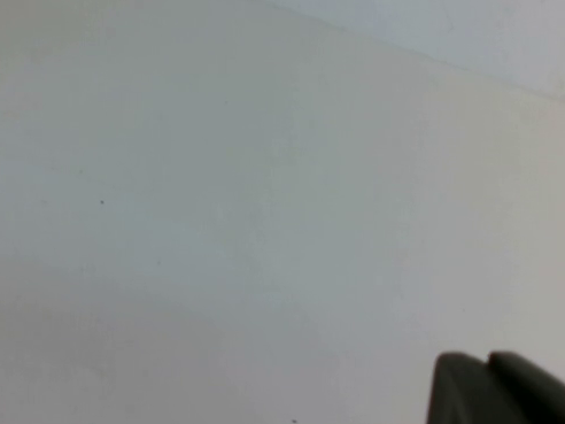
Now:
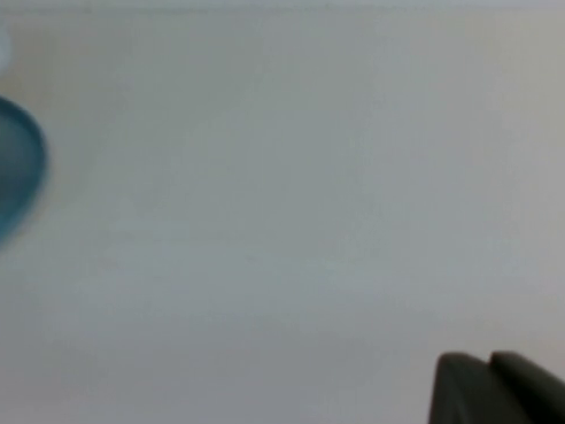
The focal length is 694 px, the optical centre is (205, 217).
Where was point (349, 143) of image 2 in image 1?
[206, 116]
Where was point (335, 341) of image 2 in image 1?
[142, 300]
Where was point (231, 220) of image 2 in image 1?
[69, 153]
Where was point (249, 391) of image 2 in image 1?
[40, 328]
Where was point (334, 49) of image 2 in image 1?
[215, 25]
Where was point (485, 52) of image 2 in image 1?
[348, 75]
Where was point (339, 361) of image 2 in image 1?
[140, 319]
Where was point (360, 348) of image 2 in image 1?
[164, 312]
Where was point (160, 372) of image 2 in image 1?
out of view
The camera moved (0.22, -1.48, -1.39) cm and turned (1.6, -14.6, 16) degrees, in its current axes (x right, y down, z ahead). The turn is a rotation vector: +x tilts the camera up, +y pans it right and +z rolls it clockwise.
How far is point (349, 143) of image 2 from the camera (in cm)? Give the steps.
In image 1: (206, 116)
Lens distortion: small
With the camera's turn undone = (206, 116) rotated by (-1.6, 14.6, -16) degrees = (358, 112)
Shift in y = 112 - 143 = -31 px
Pixels from centre = 112 - 217 = -105 px
Depth = (focal length * move down - pixels from centre * move ahead) / shift = (694 * (-1.48) - (-105) * (-1.39)) / (-31) = (-1027.12 - 145.95) / (-31) = -1173.07 / (-31) = 37.8 cm
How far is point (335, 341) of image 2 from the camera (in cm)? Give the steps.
In image 1: (142, 300)
Lens distortion: small
With the camera's turn undone = (142, 300) rotated by (-1.6, 14.6, -16) degrees = (347, 310)
Shift in y = 310 - 341 = -31 px
Pixels from centre = 310 - 217 = 93 px
Depth = (focal length * move down - pixels from centre * move ahead) / shift = (694 * (-1.48) - 93 * (-1.39)) / (-31) = (-1027.12 - (-129.27)) / (-31) = -897.85 / (-31) = 29.0 cm
